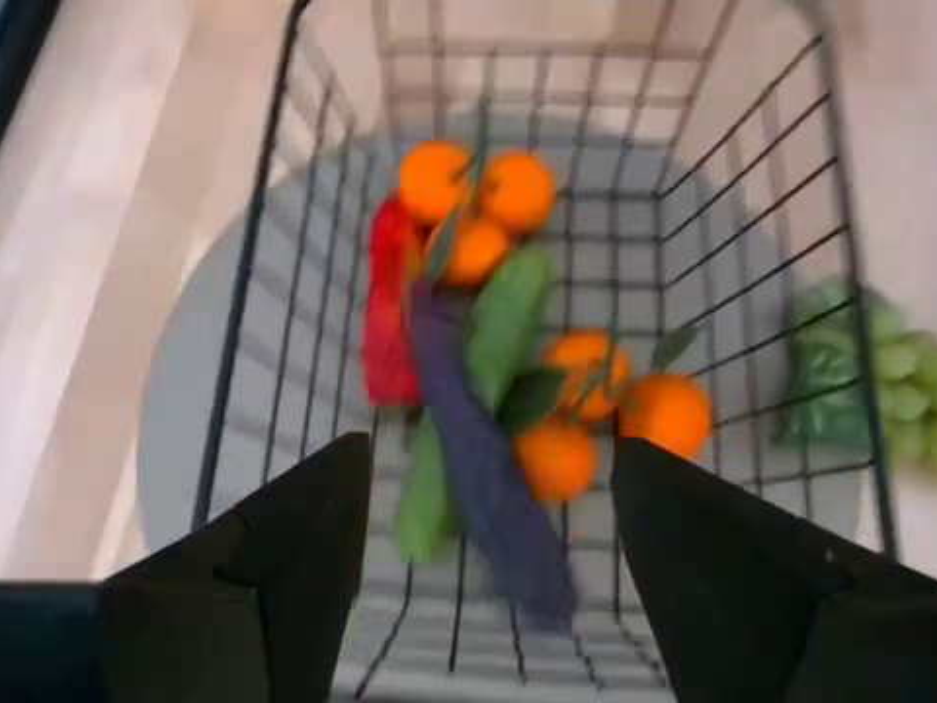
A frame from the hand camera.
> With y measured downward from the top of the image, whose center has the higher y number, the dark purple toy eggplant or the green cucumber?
the dark purple toy eggplant
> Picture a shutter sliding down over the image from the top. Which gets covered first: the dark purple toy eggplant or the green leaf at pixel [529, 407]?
the green leaf
